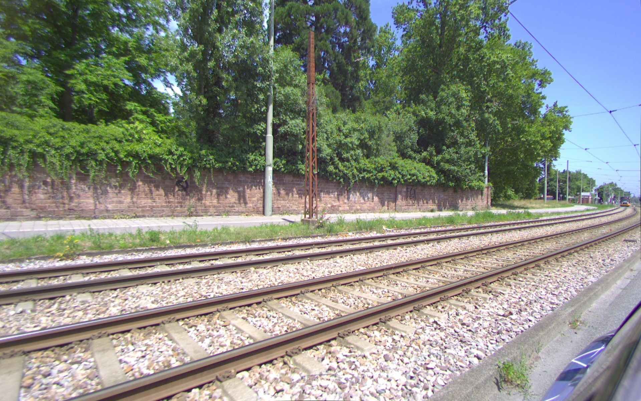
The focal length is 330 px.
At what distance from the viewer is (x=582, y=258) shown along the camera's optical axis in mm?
7875

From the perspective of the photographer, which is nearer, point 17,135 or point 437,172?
point 17,135

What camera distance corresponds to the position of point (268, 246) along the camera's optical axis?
8113 mm

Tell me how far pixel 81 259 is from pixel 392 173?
18161 millimetres

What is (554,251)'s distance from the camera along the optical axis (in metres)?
8.97

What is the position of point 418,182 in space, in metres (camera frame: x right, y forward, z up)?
(7.57, 24.51, 1.01)

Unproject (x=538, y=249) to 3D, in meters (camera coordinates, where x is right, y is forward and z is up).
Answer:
(6.41, 9.56, -1.46)

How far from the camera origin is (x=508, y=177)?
39.4m

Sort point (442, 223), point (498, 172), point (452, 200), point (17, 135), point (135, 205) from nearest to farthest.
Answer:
point (17, 135), point (135, 205), point (442, 223), point (452, 200), point (498, 172)

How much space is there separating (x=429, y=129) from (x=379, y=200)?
27.6ft

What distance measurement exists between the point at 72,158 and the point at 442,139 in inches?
944

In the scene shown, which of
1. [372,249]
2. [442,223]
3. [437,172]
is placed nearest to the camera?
[372,249]

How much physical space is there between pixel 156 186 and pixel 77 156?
278 cm

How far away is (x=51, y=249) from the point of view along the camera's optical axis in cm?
690

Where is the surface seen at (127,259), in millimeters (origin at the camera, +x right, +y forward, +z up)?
(-3918, 6885, -1247)

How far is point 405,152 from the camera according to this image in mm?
26136

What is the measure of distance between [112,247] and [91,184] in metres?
6.01

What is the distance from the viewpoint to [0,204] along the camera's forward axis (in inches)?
417

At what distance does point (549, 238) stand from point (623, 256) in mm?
3902

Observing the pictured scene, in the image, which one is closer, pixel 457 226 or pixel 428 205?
pixel 457 226

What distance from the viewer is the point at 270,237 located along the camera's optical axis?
32.9ft

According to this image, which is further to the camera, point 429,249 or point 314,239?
point 314,239

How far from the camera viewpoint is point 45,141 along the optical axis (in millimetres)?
11156
